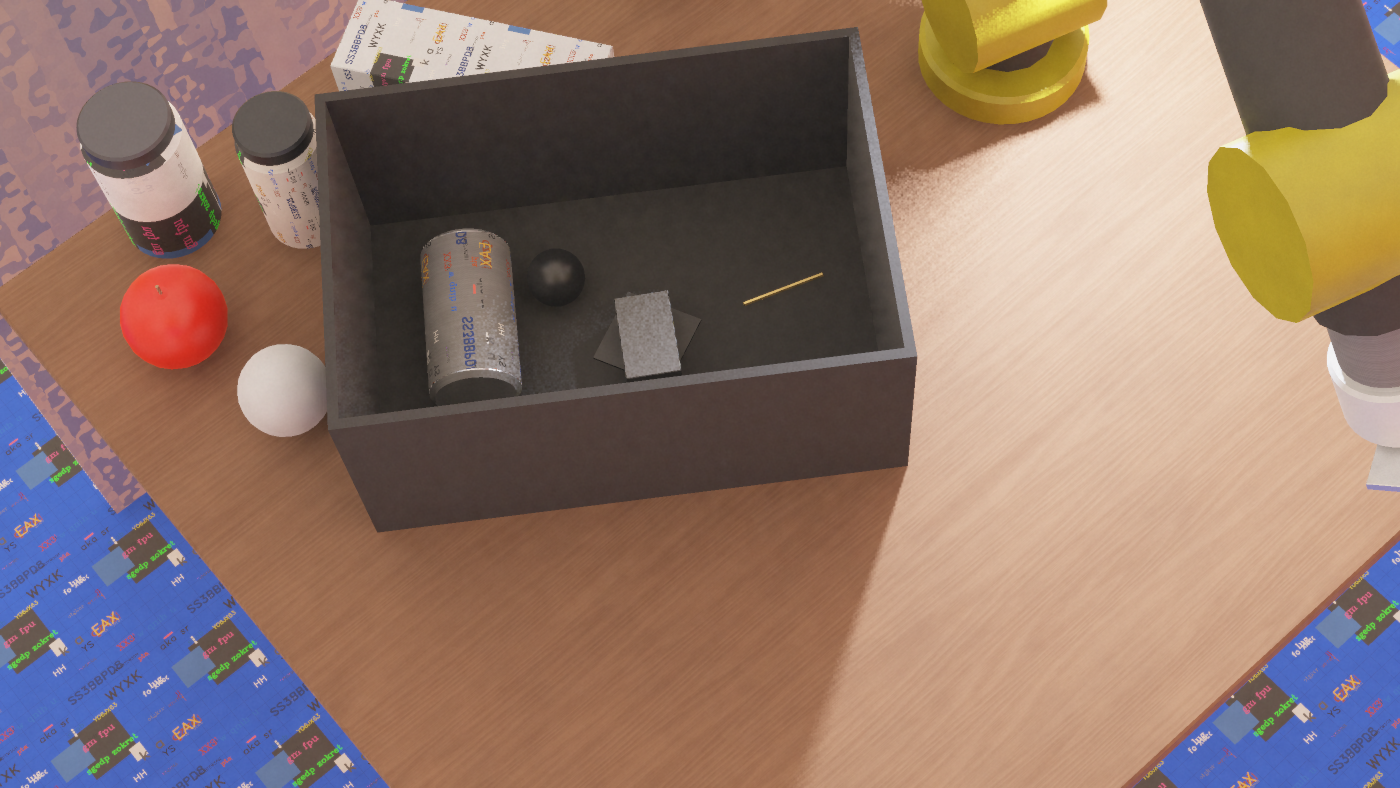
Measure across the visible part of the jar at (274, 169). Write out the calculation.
Real span ≈ 5.0 cm
Edges: (245, 171), (316, 168)
Span in pixels = √((316 - 245)² + (171 - 168)²) = 71 px
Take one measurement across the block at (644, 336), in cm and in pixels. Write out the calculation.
Real span ≈ 4.0 cm
Edges: (620, 341), (674, 332)
Span in pixels = √((674 - 620)² + (341 - 332)²) = 55 px
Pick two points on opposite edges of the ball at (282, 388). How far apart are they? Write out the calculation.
Real span ≈ 6.5 cm
Edges: (282, 344), (282, 436)
Span in pixels = 436 - 344 = 92 px
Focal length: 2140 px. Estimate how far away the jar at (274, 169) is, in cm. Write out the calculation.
Distance from the camera = focal length · real span / span in pixels = 2140 · 5.0 / 71 = 150.7 cm
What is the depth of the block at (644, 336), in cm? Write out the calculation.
Distance from the camera = focal length · real span / span in pixels = 2140 · 4.0 / 55 = 155.6 cm
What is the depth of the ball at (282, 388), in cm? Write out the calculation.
Distance from the camera = focal length · real span / span in pixels = 2140 · 6.5 / 92 = 151.2 cm
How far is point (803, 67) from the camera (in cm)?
151.3
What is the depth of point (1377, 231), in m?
1.069
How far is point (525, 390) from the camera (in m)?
1.564
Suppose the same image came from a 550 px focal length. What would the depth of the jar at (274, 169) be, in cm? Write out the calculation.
Distance from the camera = focal length · real span / span in pixels = 550 · 5.0 / 71 = 38.7 cm
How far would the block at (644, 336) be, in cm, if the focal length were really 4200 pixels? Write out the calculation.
Distance from the camera = focal length · real span / span in pixels = 4200 · 4.0 / 55 = 305.5 cm
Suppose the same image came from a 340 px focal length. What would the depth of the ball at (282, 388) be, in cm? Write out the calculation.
Distance from the camera = focal length · real span / span in pixels = 340 · 6.5 / 92 = 24.0 cm
